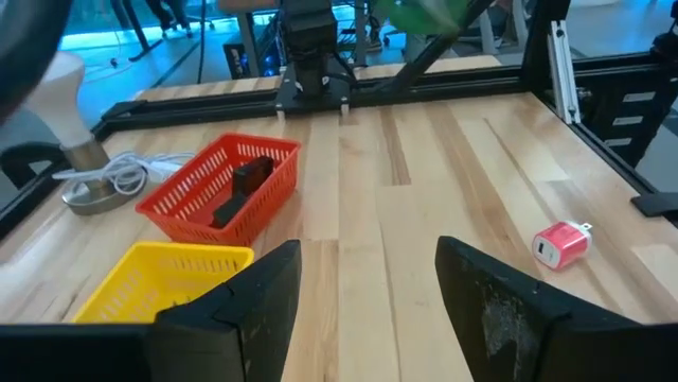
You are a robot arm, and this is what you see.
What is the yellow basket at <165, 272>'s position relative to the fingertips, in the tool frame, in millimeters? 166 mm to the left; 112 mm down; 162 mm forward
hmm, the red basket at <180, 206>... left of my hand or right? left
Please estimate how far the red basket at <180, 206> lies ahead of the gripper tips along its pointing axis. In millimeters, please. 251 mm
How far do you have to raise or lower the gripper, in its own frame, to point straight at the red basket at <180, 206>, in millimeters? 85 mm down
